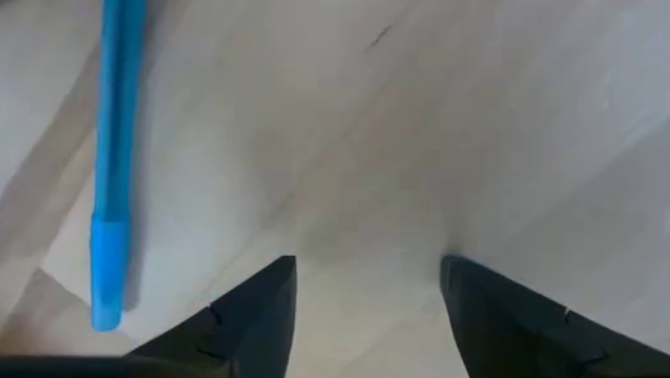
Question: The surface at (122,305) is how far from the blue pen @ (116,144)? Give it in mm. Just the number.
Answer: 48

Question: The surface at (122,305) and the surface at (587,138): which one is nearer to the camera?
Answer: surface at (587,138)

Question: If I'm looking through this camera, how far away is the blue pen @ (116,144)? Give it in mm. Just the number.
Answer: 97

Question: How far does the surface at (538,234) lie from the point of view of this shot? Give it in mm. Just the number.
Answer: 90

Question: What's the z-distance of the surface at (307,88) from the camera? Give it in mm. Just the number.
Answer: 90

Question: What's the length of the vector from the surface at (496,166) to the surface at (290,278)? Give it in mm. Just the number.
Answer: 51

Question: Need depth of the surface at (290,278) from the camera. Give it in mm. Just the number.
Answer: 93

